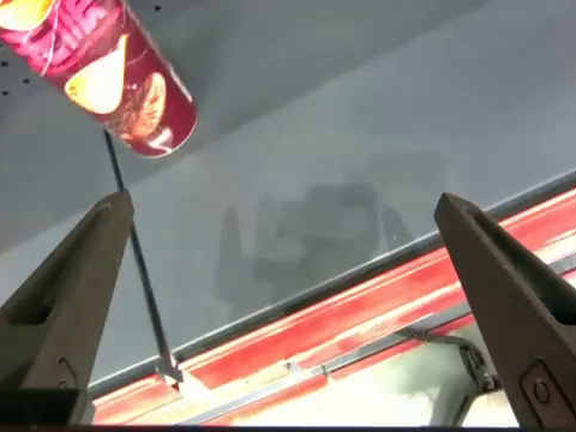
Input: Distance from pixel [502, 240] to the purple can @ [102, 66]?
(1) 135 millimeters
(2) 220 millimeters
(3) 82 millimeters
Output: 2
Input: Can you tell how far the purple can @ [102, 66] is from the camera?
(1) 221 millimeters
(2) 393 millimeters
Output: 1
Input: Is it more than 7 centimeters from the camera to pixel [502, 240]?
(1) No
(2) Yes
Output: 2
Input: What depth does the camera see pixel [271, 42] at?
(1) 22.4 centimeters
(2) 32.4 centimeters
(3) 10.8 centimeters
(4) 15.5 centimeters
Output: 2
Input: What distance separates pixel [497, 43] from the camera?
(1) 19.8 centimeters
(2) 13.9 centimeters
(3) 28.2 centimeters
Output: 3
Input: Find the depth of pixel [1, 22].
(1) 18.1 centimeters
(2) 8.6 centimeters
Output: 1
